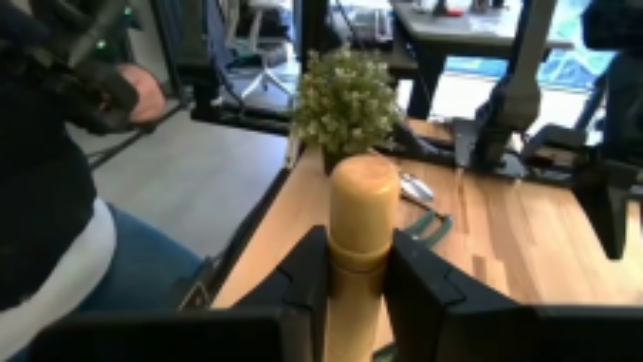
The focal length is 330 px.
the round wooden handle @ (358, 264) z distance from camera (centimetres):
8.5
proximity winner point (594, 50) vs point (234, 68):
point (594, 50)
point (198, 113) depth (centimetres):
74.6
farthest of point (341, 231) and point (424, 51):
point (424, 51)
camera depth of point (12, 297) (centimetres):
46.9
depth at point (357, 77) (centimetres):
46.7
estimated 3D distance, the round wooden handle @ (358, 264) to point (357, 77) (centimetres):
42.1
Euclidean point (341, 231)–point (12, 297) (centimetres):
60.7
